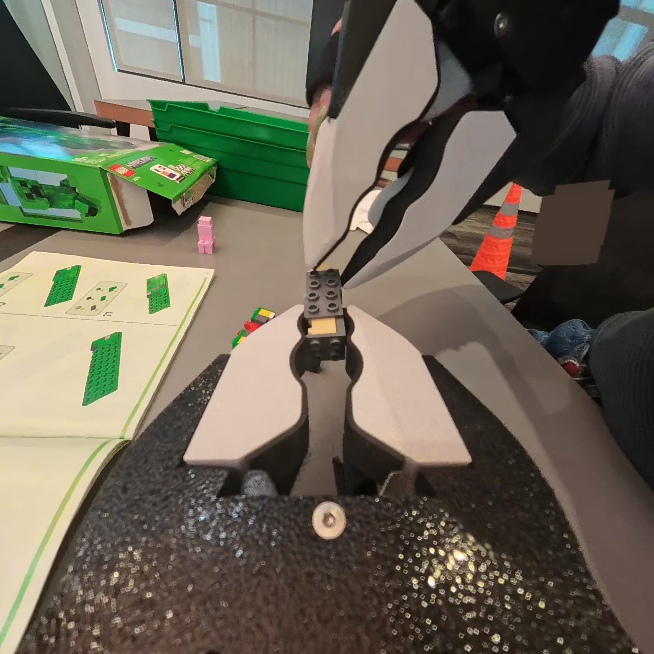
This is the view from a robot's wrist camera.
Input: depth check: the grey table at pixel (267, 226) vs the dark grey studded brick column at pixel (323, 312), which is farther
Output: grey table
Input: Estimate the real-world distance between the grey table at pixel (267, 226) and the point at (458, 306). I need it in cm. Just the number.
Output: 31.2
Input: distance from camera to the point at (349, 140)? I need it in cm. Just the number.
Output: 10.0
